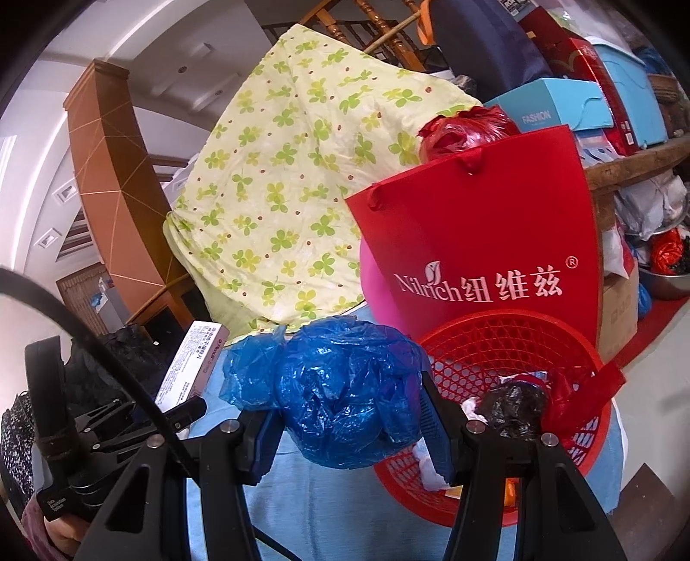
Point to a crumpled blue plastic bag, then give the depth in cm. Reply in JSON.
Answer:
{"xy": [345, 389], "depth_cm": 9.0}

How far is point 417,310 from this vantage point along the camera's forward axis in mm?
423

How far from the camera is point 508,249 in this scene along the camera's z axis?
236mm

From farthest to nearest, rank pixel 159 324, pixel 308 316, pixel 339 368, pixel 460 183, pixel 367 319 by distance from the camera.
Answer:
1. pixel 159 324
2. pixel 308 316
3. pixel 367 319
4. pixel 460 183
5. pixel 339 368

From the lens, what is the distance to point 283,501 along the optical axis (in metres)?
0.33

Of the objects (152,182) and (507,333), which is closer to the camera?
(507,333)

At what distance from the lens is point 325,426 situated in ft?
0.28

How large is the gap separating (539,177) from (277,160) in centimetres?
111.4

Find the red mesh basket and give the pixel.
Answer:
[496,341]

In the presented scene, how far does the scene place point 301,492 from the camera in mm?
332

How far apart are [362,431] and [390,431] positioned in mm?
11

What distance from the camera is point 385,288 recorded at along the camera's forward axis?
564 mm

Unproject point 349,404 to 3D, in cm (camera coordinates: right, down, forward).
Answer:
(0.0, 3.5, 8.8)

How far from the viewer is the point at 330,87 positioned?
2.388ft

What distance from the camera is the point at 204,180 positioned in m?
1.07

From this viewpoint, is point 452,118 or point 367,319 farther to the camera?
point 367,319

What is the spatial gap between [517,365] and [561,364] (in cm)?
7.2

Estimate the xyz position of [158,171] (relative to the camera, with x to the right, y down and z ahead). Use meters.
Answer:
(-2.838, -1.977, 2.800)

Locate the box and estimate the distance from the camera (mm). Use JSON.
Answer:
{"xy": [192, 367], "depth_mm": 199}

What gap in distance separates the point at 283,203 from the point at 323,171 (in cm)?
22.4
